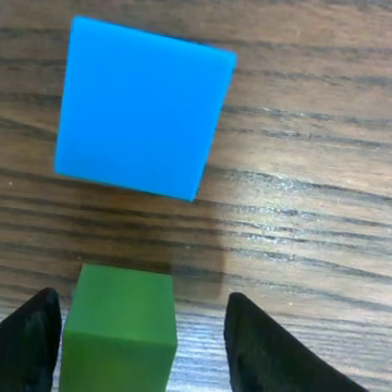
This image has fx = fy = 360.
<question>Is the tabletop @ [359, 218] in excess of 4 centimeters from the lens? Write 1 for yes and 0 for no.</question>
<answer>1</answer>
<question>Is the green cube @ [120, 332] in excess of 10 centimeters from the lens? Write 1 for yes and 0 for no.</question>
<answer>0</answer>
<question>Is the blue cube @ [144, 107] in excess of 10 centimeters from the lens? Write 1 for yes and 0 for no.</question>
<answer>0</answer>
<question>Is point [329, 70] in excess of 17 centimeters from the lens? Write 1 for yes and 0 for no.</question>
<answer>0</answer>
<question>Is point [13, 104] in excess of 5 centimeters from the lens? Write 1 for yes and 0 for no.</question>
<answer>1</answer>
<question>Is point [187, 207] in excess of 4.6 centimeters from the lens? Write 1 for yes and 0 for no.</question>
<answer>1</answer>
